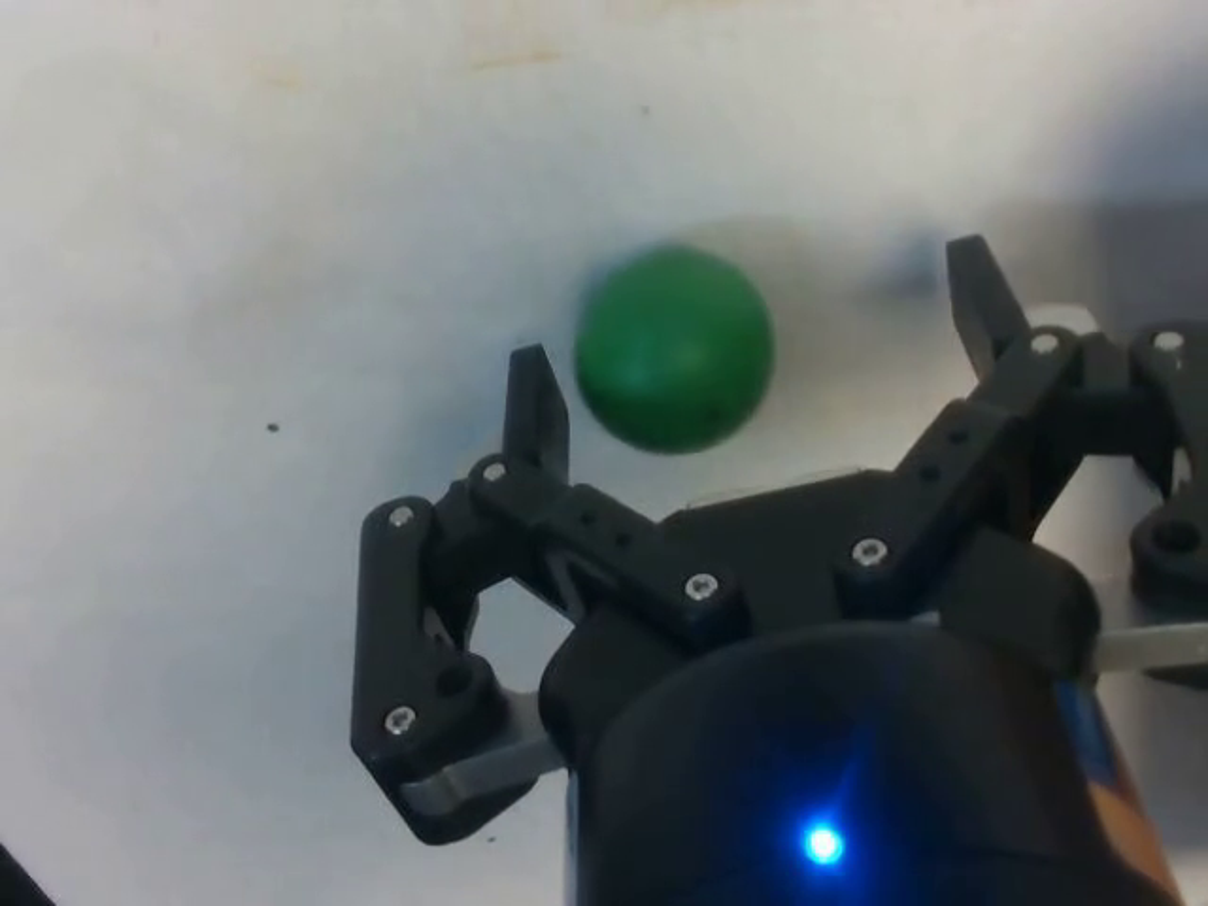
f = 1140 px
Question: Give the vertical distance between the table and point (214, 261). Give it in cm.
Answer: Approximately 0.0 cm.

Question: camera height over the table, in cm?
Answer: Approximately 22.4 cm.

